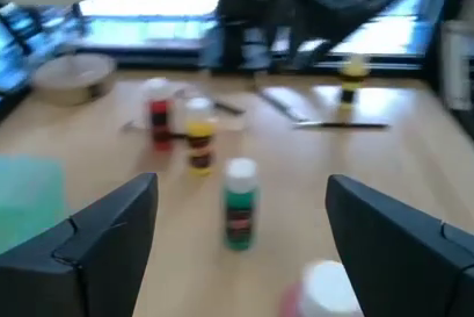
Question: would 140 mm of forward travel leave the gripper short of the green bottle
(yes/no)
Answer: yes

